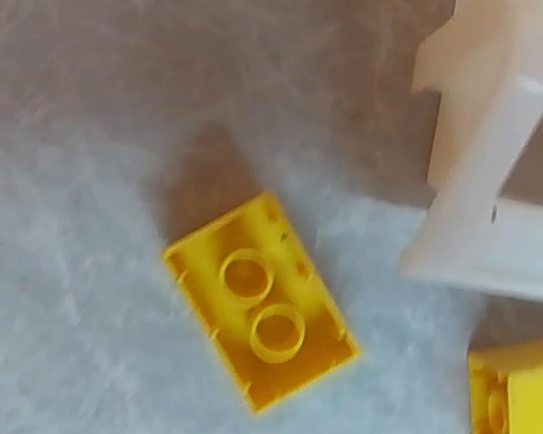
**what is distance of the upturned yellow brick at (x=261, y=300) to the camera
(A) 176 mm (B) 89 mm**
A

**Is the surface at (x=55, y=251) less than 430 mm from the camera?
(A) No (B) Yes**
B

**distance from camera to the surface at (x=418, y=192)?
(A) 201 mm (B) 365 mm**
A

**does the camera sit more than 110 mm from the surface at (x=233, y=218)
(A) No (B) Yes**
B

